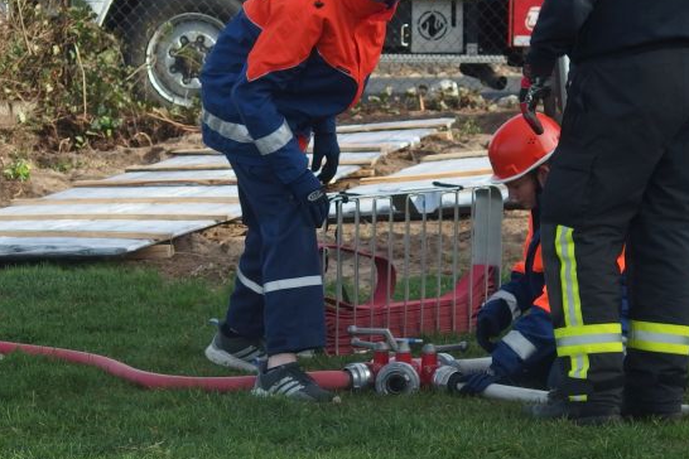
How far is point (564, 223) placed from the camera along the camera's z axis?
8923 mm

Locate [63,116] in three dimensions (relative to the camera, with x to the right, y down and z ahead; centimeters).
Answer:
(-229, -92, 2364)

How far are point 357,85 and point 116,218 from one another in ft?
21.6

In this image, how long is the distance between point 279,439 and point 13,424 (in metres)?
0.94

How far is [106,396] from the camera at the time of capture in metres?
9.89

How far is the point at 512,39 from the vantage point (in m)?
23.8

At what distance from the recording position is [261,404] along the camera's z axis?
959cm

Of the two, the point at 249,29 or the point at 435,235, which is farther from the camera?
the point at 435,235

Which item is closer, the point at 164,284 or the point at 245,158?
the point at 245,158

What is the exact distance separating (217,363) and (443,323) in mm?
1236

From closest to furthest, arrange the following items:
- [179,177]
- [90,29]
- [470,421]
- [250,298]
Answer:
[470,421] < [250,298] < [179,177] < [90,29]

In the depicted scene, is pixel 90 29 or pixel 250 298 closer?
pixel 250 298

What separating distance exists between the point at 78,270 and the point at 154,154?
832cm

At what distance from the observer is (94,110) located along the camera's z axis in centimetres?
2369

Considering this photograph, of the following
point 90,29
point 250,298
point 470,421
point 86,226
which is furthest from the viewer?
point 90,29

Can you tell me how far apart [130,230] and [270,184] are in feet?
18.8

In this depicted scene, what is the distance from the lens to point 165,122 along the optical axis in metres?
24.1

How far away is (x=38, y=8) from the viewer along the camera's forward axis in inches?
940

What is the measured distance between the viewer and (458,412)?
9.34 metres

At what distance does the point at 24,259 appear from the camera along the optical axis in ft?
49.7

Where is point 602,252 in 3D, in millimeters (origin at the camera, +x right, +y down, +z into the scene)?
(789, 71, 8902)

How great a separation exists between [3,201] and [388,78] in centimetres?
1346

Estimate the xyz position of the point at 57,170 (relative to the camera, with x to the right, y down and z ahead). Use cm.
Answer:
(-216, -44, 2183)
